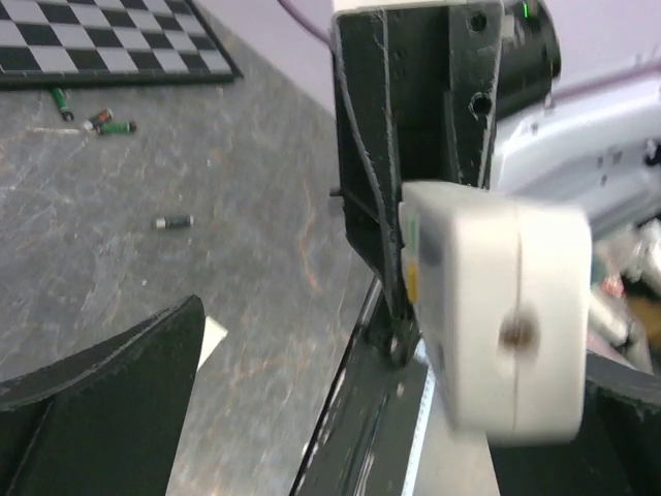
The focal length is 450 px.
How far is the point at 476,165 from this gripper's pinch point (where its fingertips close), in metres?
0.075

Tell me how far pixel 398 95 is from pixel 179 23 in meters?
0.565

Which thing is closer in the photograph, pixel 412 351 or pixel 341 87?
pixel 341 87

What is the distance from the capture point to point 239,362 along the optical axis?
0.447 meters

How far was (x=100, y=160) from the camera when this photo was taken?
47.8cm

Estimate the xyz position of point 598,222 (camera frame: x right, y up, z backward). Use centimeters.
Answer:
(26.8, 2.5, -43.9)

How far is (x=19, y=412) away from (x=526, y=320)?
0.241 feet

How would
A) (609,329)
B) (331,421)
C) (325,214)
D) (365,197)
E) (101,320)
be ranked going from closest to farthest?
1. (365,197)
2. (101,320)
3. (331,421)
4. (325,214)
5. (609,329)

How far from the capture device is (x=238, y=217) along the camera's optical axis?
1.773 feet

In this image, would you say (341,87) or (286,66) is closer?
(341,87)

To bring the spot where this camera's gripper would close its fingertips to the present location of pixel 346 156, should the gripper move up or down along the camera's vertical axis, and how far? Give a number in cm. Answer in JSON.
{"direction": "up", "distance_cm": 6.1}

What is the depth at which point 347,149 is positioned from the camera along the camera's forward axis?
0.206 m

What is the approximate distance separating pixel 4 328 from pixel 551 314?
413mm

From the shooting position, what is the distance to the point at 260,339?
18.65 inches

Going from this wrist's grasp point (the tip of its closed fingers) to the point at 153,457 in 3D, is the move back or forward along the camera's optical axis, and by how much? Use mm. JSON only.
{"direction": "back", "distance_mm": 40}

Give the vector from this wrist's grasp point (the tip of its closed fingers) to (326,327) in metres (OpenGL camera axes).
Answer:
(-0.005, -0.075, -0.381)

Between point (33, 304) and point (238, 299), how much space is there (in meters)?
0.184

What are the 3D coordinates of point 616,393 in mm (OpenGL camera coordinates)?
(46, -23, -71)

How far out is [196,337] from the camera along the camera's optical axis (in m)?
0.141

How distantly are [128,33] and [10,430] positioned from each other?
2.051 ft

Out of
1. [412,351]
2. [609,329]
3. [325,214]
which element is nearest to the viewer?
[412,351]

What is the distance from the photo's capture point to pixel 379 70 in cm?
17.7

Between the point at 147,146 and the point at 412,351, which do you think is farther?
the point at 412,351

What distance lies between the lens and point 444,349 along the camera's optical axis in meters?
0.067

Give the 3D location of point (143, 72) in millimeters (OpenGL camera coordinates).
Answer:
(-229, 214, -548)

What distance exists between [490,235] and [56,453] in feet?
0.247

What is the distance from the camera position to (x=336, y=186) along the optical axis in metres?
0.677
